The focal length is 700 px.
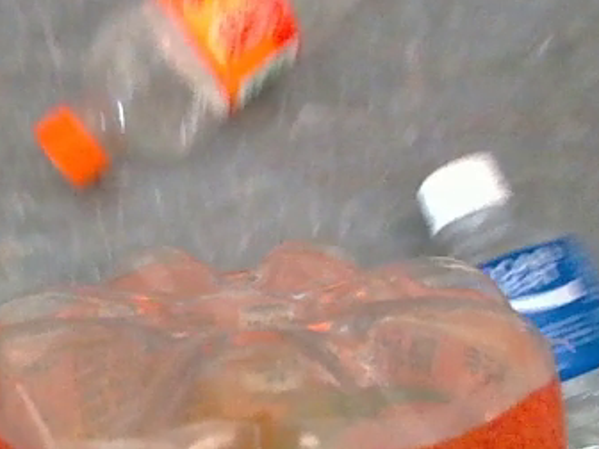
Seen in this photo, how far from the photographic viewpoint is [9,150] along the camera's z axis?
30.4 centimetres

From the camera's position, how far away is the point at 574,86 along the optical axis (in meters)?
0.343

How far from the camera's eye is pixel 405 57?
33.9 cm

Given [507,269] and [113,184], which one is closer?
[507,269]

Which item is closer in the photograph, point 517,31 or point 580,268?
point 580,268

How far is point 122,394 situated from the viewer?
60 mm

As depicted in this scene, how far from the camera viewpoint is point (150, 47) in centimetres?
27.3

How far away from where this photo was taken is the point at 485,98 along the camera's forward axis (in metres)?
0.336

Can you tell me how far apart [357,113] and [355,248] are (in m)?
0.066

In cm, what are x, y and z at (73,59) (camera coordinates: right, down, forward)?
(-10.5, -7.7, 32.2)

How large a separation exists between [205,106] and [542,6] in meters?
0.186

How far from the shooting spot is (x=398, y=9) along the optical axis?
348 millimetres

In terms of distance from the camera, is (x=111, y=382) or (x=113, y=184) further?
(x=113, y=184)

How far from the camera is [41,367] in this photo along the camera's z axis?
0.063 metres

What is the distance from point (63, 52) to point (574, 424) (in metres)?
0.279

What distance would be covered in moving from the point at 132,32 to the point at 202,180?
0.070m

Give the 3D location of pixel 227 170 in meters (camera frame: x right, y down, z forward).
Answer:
(-0.032, -0.024, 0.311)
